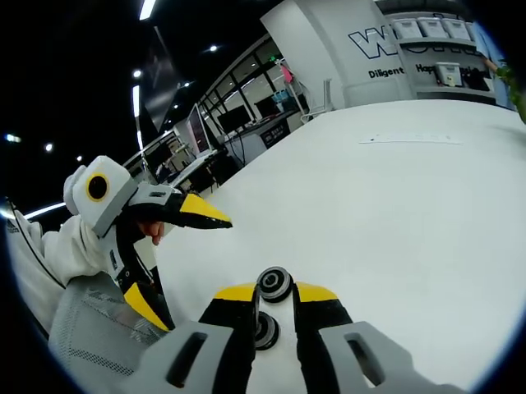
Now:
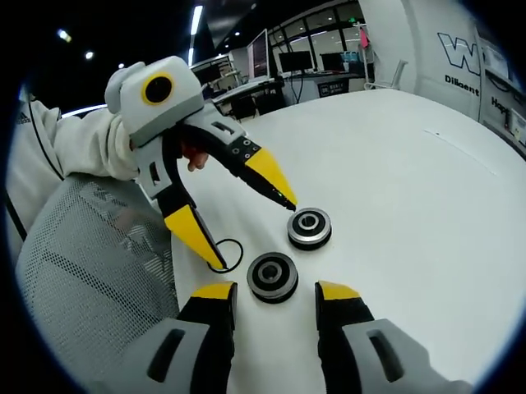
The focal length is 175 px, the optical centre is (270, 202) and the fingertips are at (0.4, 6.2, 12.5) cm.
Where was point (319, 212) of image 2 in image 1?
[278, 269]
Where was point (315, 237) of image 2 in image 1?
[280, 290]
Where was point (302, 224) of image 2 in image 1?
[266, 284]
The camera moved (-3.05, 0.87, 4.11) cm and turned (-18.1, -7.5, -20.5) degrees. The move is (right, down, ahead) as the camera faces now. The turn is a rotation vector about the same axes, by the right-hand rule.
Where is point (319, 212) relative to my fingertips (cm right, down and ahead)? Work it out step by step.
In image 1: (278, 269)
Lens distortion: too large to triangulate
Depth by eye: about 16.7 cm
Right of the camera = (x - centre x) * depth / focal length = (319 - 270) * 16.7 / 175 = 4.7 cm
Down from the camera = (y - centre y) * depth / focal length = (212 - 202) * 16.7 / 175 = 1.0 cm
From the fingertips = (right, down, depth) - fingertips = (4.7, 1.0, 16.7) - (0.4, 6.2, 12.5) = (4.3, -5.2, 4.2) cm
Is that point where the fingertips would close? no
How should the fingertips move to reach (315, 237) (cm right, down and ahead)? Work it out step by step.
In image 1: (280, 290)
Lens distortion: too large to triangulate
Depth by eye: about 14.8 cm
Right of the camera: about 3.9 cm
Down from the camera: about 3.1 cm
From the fingertips = (right, down, depth) - fingertips = (3.9, 3.1, 14.8) - (0.4, 6.2, 12.5) = (3.5, -3.1, 2.3) cm
Is that point where the fingertips would close? no
